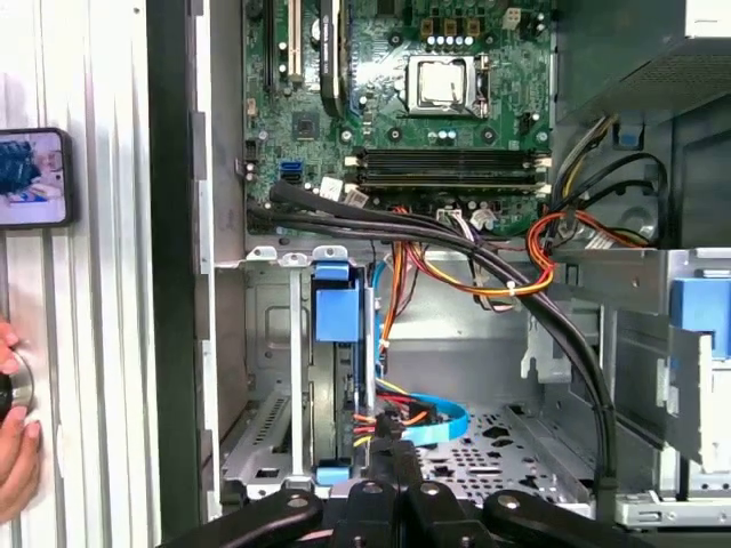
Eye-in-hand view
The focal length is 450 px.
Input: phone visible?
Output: yes
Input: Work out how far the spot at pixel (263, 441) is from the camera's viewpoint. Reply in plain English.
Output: Somewhere near 11.1 inches.
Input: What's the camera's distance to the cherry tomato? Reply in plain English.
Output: I don't see any cherry tomato in this image.
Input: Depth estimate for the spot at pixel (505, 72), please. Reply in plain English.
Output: Approximately 14.1 inches.
